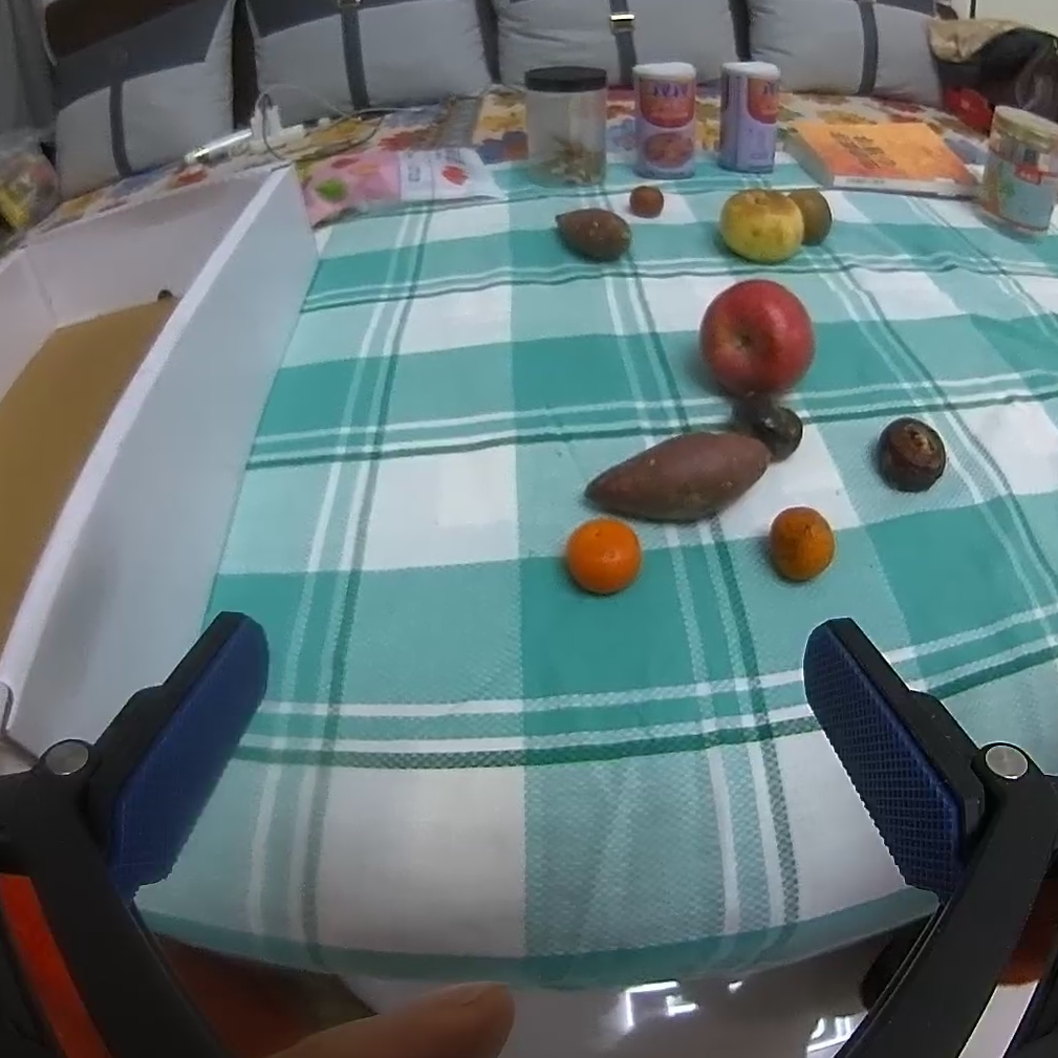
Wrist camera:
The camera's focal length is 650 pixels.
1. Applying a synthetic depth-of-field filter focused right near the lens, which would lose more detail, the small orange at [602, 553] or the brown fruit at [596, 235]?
The brown fruit.
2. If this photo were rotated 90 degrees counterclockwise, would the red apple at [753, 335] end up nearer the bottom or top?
Top.
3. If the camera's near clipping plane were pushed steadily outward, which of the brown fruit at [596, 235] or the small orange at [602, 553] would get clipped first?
The small orange.
